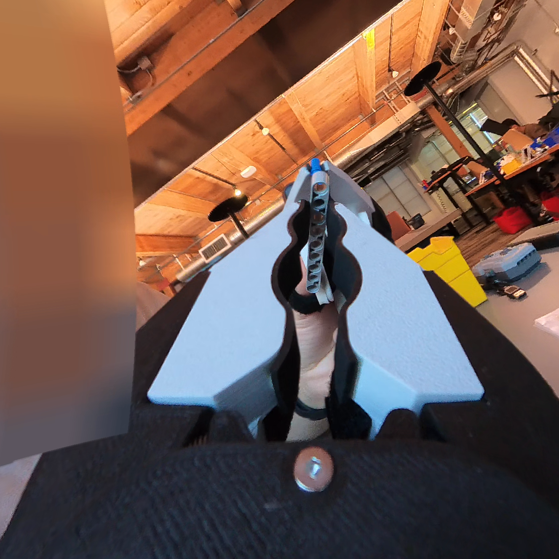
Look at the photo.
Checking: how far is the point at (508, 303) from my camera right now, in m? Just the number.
0.41

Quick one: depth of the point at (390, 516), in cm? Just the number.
5

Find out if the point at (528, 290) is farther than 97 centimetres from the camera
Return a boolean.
False

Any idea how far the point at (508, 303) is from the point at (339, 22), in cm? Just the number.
304

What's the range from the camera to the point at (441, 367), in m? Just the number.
0.07

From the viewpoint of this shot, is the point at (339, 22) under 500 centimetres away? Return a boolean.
True

